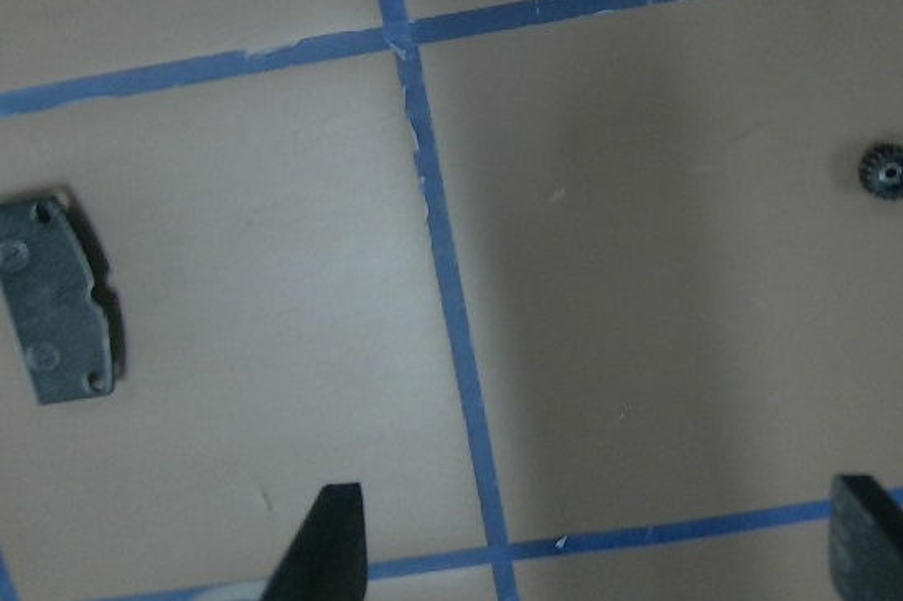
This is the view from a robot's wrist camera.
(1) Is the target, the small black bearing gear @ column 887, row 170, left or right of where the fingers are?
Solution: right
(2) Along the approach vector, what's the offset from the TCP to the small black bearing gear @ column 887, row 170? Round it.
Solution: 0.16 m
